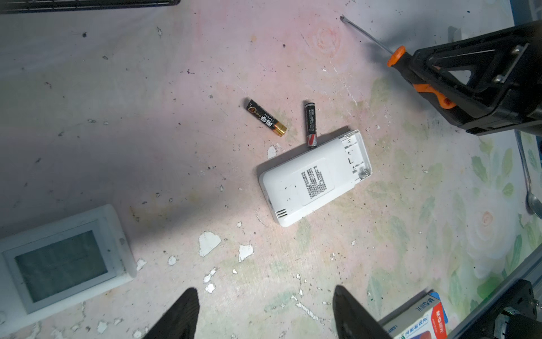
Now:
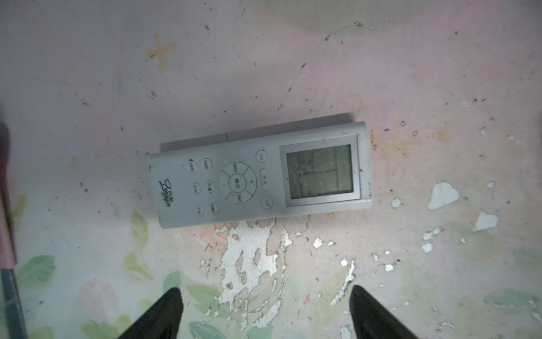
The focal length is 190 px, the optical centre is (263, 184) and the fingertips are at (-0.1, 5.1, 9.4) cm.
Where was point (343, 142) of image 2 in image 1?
[83, 230]
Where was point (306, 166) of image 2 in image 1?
[44, 263]
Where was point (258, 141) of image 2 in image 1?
out of view
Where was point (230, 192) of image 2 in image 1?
out of view
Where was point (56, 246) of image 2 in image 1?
out of view
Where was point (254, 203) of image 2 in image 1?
out of view
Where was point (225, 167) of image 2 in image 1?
out of view
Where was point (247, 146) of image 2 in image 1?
out of view
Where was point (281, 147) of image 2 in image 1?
[5, 253]
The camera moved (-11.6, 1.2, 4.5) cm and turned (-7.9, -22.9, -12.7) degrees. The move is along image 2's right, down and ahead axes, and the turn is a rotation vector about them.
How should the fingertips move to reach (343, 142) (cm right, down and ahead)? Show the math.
Match in image 1: (83, 230)
Lens distortion: small
Without the rotation = (83, 230) rotated by (7.9, 22.9, 12.7) degrees = (191, 172)
Disparity in x = 191 - 343 = -152 px
Pixels from centre = 191 - 263 = -72 px
Depth = (focal length · move right - pixels from centre · move ahead) / disparity = (190 · (-11.6) - (-72) · 4.5) / (-152) = (-2204 - (-324)) / (-152) = -1880 / (-152) = 12.4 cm
Right of the camera = (x - centre x) · depth / focal length = (343 - 263) · 12.4 / 190 = 5.2 cm
Down from the camera = (y - centre y) · depth / focal length = (142 - 184) · 12.4 / 190 = -2.7 cm
From the fingertips = (right, down, depth) - fingertips = (5.2, -2.7, 12.4) - (-0.1, 5.1, 9.4) = (5.3, -7.8, 3.0) cm
Would the fingertips close on that exact spot? no
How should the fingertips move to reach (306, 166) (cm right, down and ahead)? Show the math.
Match in image 1: (44, 263)
Lens distortion: small
Without the rotation = (44, 263) rotated by (7.9, 22.9, 12.7) degrees = (167, 189)
Disparity in x = 167 - 306 = -139 px
Pixels from centre = 167 - 263 = -96 px
Depth = (focal length · move right - pixels from centre · move ahead) / disparity = (190 · (-11.6) - (-96) · 4.5) / (-139) = (-2204 - (-432)) / (-139) = -1772 / (-139) = 12.7 cm
Right of the camera = (x - centre x) · depth / focal length = (306 - 263) · 12.7 / 190 = 2.9 cm
Down from the camera = (y - centre y) · depth / focal length = (166 - 184) · 12.7 / 190 = -1.2 cm
From the fingertips = (right, down, depth) - fingertips = (2.9, -1.2, 12.7) - (-0.1, 5.1, 9.4) = (3.0, -6.3, 3.3) cm
Would the fingertips close on that exact spot? no
